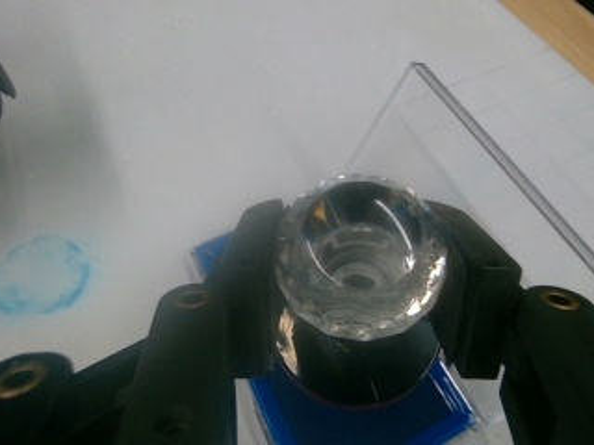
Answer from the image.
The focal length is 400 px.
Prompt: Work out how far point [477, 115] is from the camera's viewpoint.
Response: Around 276 mm.

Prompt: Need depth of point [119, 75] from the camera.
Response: Roughly 290 mm.

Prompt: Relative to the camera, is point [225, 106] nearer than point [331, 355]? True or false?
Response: false

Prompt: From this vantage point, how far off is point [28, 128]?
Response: 267 mm, roughly.

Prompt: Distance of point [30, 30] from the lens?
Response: That's 311 mm.

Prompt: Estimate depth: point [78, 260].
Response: Estimated at 224 mm.

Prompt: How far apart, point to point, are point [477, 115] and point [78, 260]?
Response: roughly 268 mm

